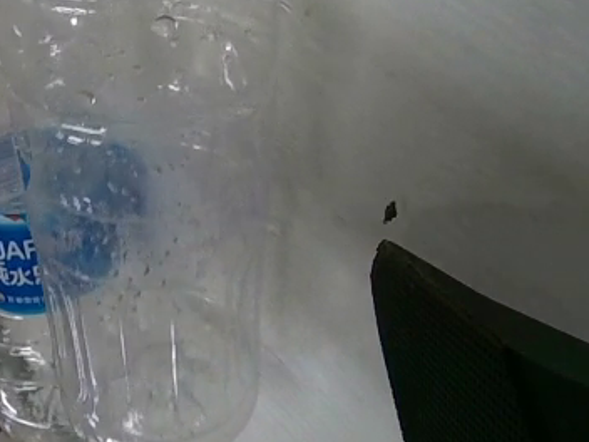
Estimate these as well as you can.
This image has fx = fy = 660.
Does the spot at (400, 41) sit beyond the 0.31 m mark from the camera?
no

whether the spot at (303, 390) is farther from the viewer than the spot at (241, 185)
yes

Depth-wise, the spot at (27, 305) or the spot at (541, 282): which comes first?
the spot at (541, 282)

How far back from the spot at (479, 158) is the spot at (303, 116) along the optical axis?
approx. 0.026 m

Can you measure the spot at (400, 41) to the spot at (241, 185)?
approx. 0.065 m

